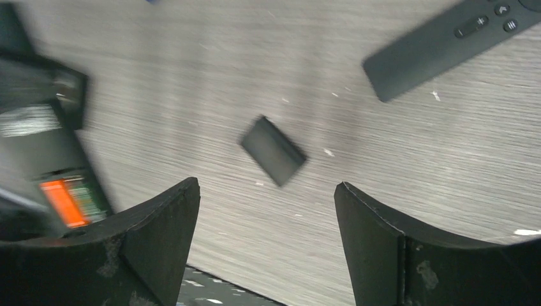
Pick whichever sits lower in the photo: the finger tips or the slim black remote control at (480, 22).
The finger tips.
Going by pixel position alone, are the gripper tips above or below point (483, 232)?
Above.
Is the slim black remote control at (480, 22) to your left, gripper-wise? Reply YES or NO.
NO.
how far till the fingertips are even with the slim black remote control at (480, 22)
About 10.5 centimeters.
